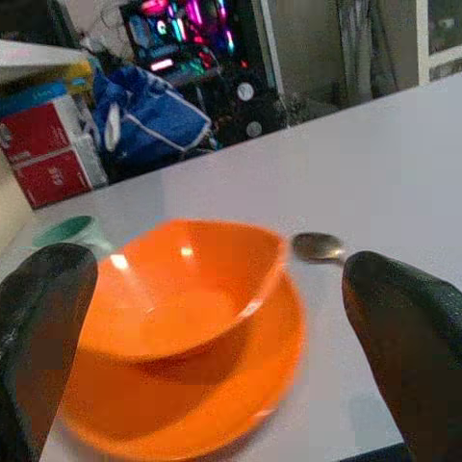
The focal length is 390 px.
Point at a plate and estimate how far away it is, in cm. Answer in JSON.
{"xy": [169, 409], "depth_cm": 25.2}
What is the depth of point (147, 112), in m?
0.891
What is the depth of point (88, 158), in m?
0.869
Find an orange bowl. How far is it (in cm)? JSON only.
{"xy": [191, 278], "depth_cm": 35.7}
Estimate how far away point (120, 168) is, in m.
0.933
